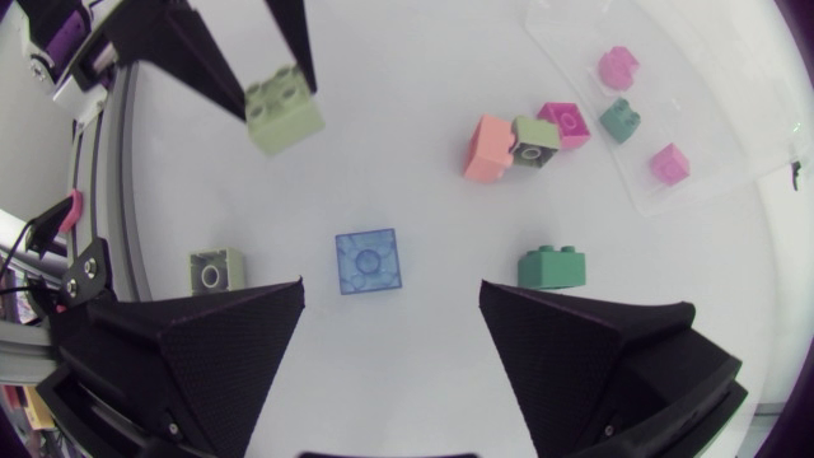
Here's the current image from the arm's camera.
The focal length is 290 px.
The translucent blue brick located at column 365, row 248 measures 0.031 m across.
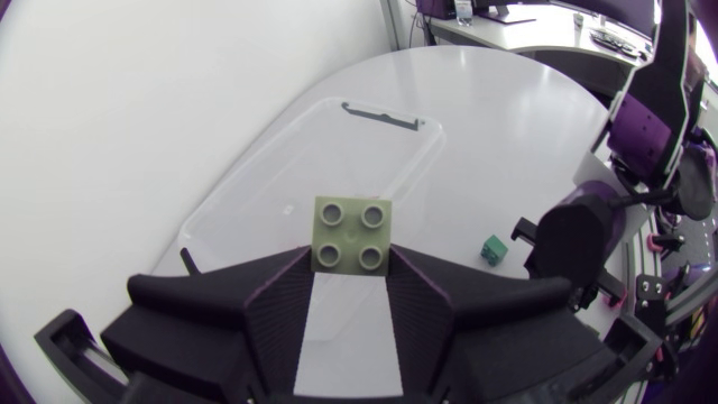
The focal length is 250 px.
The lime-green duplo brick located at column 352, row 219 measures 0.029 m across.
